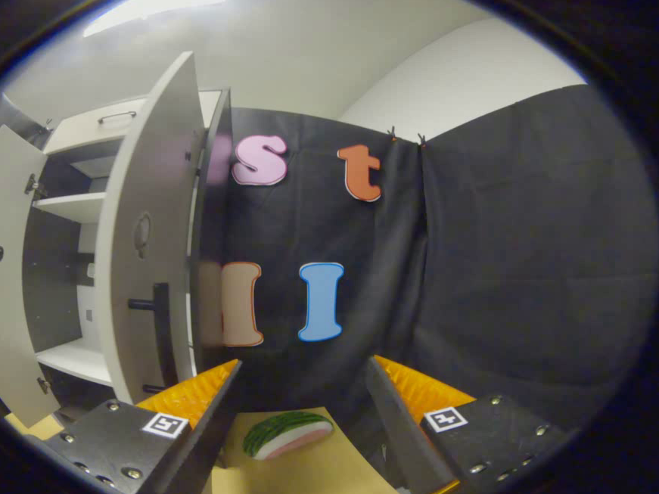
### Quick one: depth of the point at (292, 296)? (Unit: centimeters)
The camera is 77.8 cm from the point at (292, 296).

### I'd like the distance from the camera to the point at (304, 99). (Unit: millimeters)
About 1904 mm.

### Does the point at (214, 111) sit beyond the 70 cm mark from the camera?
No.

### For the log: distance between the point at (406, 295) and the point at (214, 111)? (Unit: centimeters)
Straight line: 92.4 cm.

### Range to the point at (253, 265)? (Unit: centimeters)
It's 73.9 cm away.

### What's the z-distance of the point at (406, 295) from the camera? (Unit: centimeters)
Around 90.9 cm.

